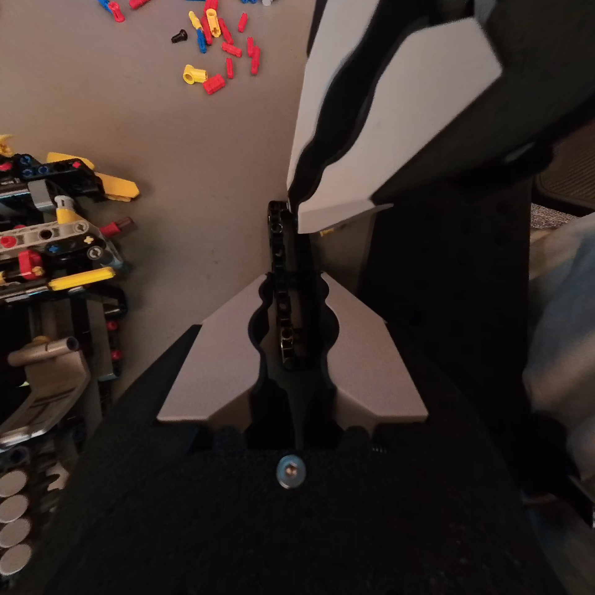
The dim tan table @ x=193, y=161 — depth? 16.9 cm
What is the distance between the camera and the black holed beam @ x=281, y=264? 14.7 cm
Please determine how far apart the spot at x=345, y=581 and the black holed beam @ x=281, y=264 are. 12.7 cm
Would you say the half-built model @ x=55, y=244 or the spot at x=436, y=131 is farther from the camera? The half-built model @ x=55, y=244
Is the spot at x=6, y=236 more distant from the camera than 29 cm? Nope
